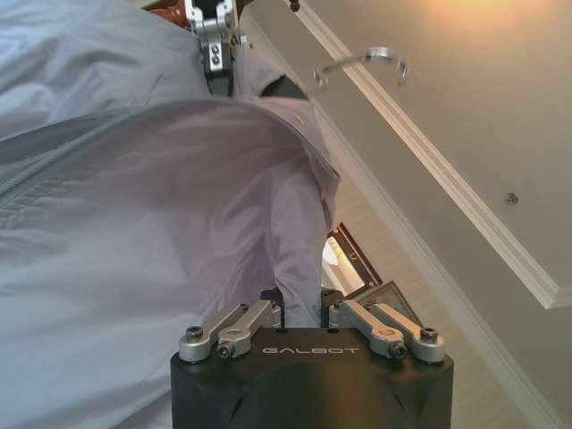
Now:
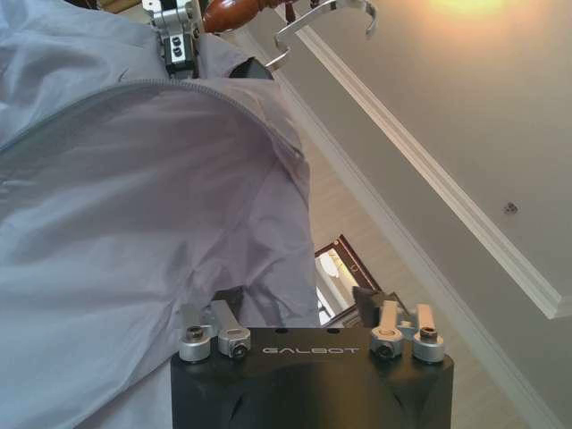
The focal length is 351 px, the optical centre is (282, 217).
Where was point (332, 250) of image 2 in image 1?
[332, 238]
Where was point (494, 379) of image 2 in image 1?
[488, 365]
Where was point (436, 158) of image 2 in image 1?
[438, 148]
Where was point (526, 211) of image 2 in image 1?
[527, 202]
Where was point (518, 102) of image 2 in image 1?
[524, 93]
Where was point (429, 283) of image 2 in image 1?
[427, 272]
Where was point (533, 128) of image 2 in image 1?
[537, 119]
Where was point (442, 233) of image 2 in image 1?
[442, 223]
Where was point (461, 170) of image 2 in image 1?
[463, 160]
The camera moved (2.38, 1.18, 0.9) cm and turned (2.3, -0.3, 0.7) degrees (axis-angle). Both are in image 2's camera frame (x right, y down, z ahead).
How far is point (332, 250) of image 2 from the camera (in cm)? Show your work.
Match in image 1: (332, 238)
Lens distortion: small
Corrected for the turn = (332, 238) rotated by (-2.3, 0.3, -0.7) degrees = (334, 252)
Shift in x = 334 - 332 = 2 px, too small to triangulate
Depth ≈ 373.0 cm
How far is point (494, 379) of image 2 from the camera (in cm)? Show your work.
Match in image 1: (488, 365)
Lens distortion: small
Corrected for the turn = (488, 365) rotated by (-2.3, 0.3, -0.7) degrees = (496, 380)
Shift in x = 496 - 494 = 2 px, too small to triangulate
Depth ≈ 315.7 cm
